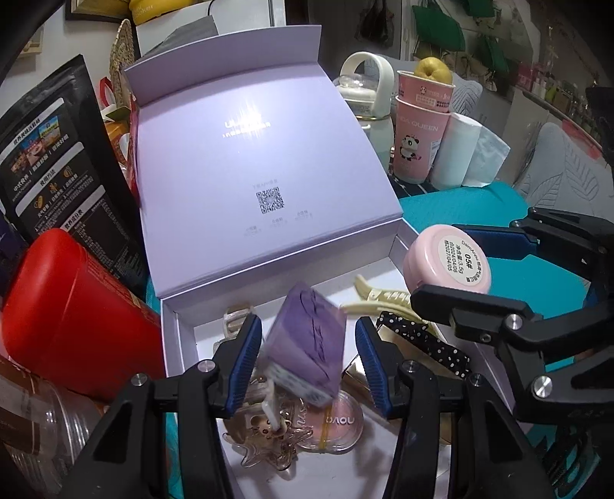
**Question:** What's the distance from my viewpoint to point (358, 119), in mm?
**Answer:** Around 226 mm

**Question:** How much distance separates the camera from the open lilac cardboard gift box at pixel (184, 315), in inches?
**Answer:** Around 7.1 in

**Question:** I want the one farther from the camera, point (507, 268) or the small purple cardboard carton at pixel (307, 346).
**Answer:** Point (507, 268)

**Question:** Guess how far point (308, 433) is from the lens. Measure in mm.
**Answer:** Around 132 mm

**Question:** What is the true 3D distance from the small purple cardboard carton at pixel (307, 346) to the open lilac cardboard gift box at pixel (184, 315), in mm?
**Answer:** Around 117 mm

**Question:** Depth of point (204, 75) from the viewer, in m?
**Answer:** Around 0.185 m

